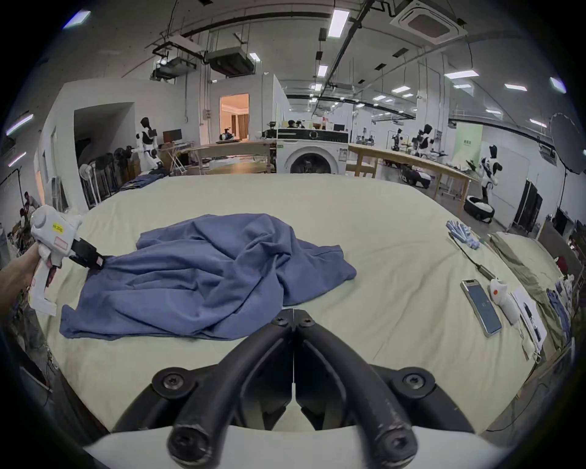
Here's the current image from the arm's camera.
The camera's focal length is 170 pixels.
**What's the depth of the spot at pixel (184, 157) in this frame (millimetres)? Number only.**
4412

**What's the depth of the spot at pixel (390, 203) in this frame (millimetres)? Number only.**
618

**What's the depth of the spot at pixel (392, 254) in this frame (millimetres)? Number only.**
337

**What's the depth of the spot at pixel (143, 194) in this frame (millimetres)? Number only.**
666

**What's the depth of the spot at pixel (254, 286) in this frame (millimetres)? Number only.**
216

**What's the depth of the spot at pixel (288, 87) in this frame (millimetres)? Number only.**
6038

